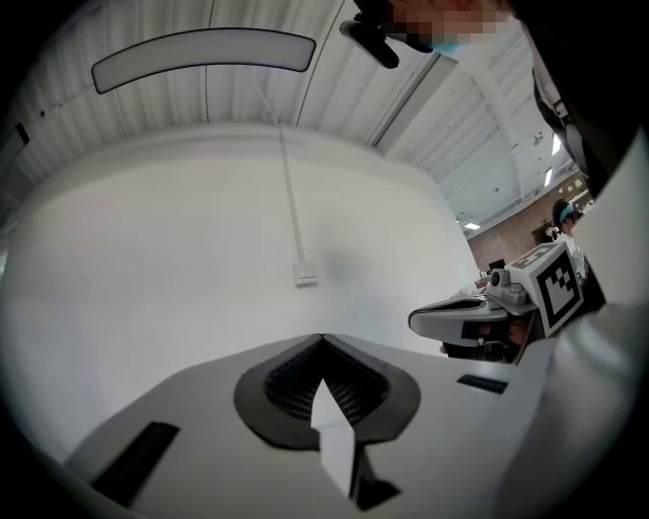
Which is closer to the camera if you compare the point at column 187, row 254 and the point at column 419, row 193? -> the point at column 187, row 254
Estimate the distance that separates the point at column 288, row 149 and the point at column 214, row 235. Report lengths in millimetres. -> roughly 722 mm
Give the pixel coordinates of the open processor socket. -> I don't see the open processor socket anywhere in the frame.
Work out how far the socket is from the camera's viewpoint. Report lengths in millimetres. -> roughly 538 mm
